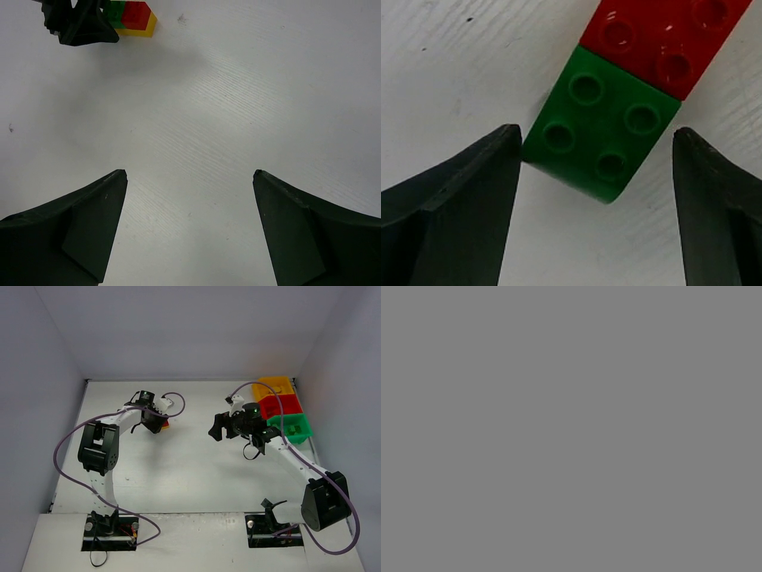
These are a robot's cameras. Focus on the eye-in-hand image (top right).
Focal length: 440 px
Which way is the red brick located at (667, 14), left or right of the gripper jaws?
To line up with the red brick located at (667, 14), the gripper must shift right.
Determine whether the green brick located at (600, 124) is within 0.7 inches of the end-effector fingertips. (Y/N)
N
